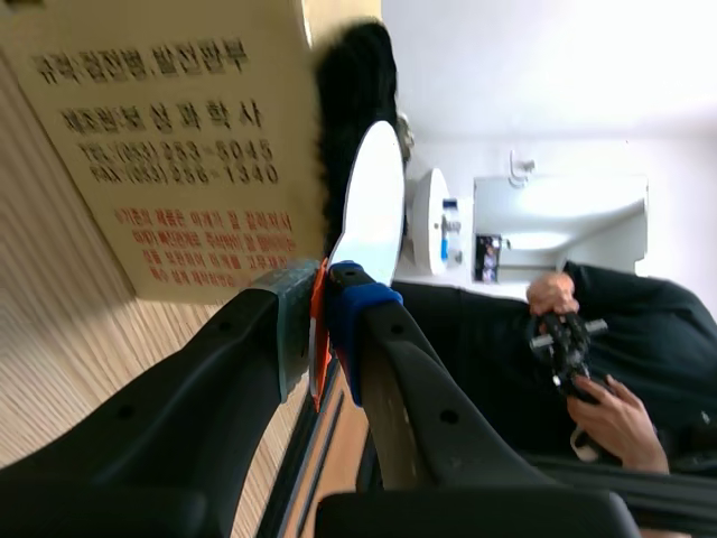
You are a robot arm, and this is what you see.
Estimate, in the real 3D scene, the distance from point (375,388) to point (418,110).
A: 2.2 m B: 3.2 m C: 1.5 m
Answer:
A: 2.2 m
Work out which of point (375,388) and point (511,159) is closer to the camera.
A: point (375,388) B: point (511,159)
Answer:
A: point (375,388)
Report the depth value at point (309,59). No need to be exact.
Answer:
0.1 m.
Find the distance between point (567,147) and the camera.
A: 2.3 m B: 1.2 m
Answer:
A: 2.3 m
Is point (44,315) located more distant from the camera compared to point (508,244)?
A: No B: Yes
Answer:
A: No
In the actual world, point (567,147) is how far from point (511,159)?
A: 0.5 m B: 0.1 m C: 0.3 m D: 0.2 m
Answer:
C: 0.3 m
